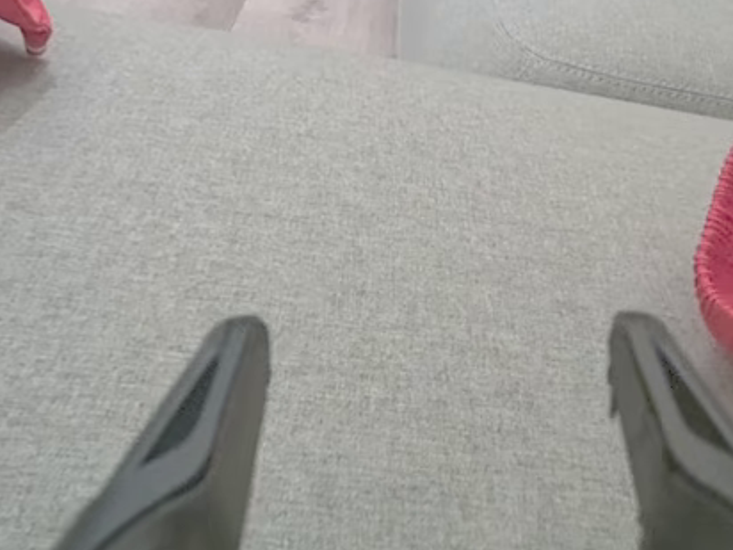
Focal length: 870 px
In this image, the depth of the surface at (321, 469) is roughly 8 inches.
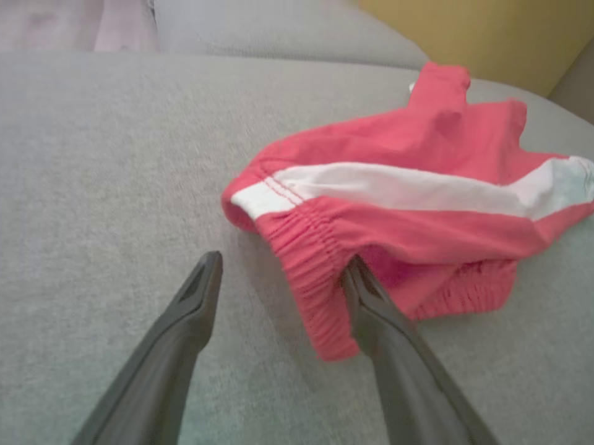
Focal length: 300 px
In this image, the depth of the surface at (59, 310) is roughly 5 inches.
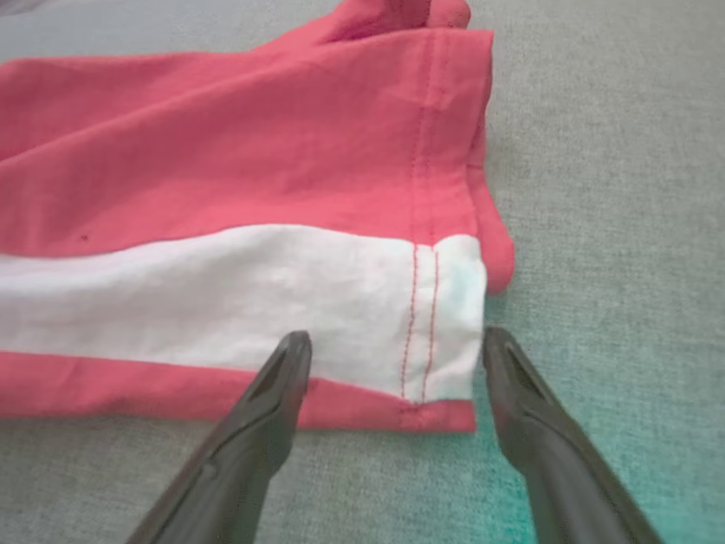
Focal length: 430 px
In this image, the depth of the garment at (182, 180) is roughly 5 inches.
